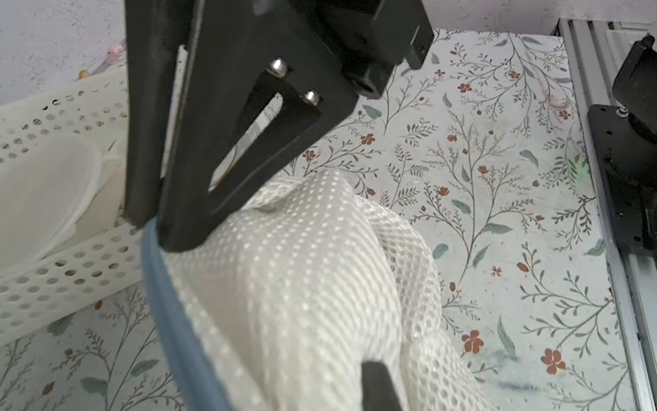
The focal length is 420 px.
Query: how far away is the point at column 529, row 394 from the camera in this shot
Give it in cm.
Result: 34.0 cm or so.
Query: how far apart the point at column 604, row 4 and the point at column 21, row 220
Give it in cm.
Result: I get 81.9 cm.
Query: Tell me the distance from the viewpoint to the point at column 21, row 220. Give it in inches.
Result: It's 18.4 in away.
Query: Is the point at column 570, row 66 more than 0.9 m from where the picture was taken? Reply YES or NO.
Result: NO.
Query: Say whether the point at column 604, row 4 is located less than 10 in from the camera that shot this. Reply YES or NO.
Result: NO.
